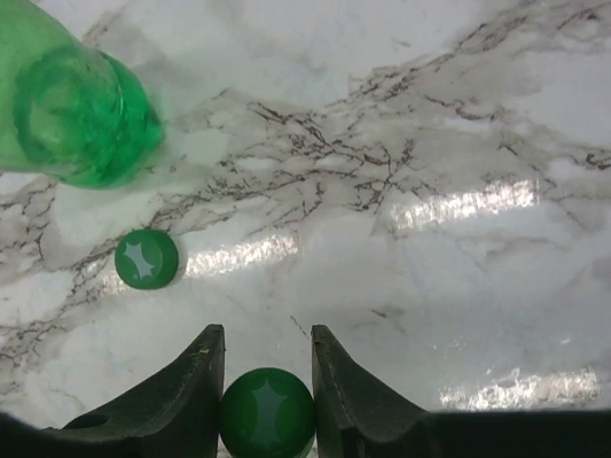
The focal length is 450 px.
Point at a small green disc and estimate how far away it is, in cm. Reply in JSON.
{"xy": [148, 257], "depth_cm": 21.3}
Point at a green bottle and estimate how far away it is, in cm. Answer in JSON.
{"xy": [15, 98], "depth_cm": 13.8}
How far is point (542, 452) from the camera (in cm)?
3.2
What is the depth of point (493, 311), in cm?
19.0
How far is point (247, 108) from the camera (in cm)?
21.1
